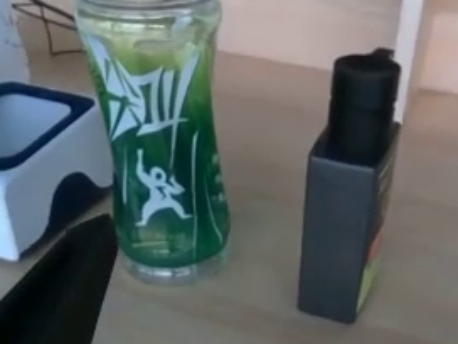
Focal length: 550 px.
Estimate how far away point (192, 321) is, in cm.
31.8
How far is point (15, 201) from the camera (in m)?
0.324
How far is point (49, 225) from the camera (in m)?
0.355
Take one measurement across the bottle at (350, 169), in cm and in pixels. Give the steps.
Physical size ≈ 14.3 cm
Endpoints: (328, 318), (368, 55)
Apparent size = √((368 - 328)² + (318 - 55)²) = 266 px
